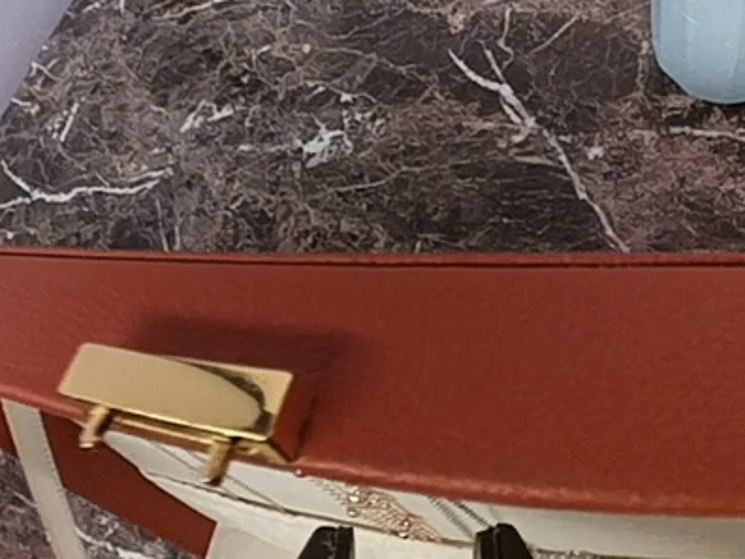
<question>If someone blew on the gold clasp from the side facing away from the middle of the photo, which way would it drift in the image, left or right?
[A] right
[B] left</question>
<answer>[A] right</answer>
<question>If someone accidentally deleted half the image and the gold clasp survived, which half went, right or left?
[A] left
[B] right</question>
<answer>[B] right</answer>
